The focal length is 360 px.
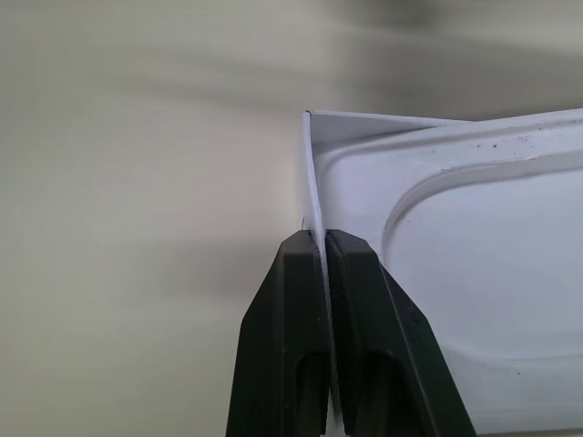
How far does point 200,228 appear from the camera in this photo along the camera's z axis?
0.109m

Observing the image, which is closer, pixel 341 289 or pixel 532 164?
pixel 341 289

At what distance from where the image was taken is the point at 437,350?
2.40 inches

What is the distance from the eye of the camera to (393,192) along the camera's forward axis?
0.110 metres

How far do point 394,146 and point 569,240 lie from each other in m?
0.062

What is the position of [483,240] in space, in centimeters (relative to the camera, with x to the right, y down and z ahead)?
(6.0, 0.7, 10.9)

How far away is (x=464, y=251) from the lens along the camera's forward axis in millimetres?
107

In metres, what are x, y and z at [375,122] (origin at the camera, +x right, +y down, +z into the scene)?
(0.027, -0.030, 0.111)

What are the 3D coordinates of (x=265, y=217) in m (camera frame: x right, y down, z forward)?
(-0.007, 0.000, 0.108)

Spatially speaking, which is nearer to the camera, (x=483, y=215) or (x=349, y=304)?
(x=349, y=304)

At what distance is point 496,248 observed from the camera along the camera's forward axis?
108 millimetres

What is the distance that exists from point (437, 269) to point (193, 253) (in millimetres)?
72

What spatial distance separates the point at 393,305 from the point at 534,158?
3.36 inches

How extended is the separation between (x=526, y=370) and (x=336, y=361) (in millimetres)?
58

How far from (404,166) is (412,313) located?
0.192 feet

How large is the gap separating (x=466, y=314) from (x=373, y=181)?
0.046 m

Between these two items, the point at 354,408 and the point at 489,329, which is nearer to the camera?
the point at 354,408

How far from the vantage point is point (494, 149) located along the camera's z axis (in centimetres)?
11.4

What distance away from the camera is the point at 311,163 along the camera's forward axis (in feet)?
0.356

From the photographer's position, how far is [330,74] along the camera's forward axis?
13.9 cm

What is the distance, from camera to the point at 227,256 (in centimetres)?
10.5
